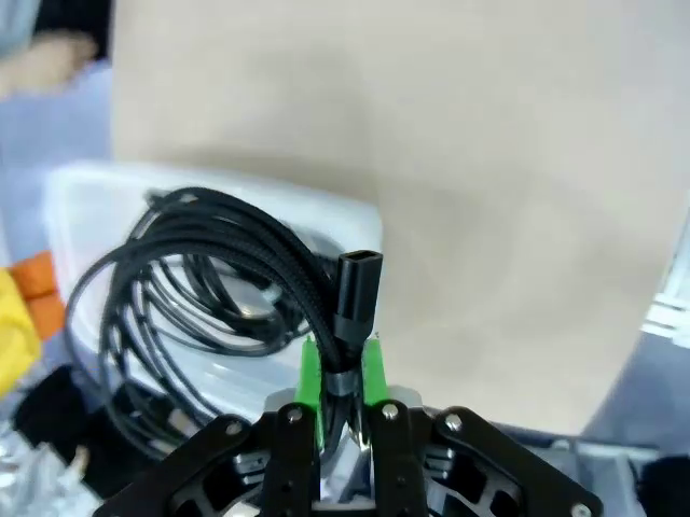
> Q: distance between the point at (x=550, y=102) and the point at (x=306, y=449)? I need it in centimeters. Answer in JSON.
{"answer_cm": 28.3}
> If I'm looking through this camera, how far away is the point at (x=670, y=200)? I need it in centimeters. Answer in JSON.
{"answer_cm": 23.8}
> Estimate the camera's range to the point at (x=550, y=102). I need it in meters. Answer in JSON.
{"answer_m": 0.248}
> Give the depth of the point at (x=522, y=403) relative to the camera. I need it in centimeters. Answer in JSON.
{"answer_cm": 35.4}
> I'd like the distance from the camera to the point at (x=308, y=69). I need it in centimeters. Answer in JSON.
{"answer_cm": 29.7}
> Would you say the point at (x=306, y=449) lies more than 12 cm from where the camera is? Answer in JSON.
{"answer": false}
